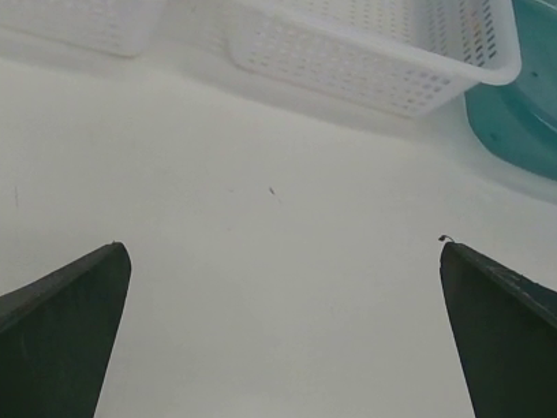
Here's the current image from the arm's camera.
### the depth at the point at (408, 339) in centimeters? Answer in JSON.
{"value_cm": 39.7}

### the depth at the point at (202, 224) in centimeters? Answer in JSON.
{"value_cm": 39.6}

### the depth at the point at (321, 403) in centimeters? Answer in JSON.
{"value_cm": 35.5}

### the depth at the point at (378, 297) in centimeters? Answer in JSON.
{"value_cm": 40.7}

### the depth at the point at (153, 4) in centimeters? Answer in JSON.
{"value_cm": 37.8}

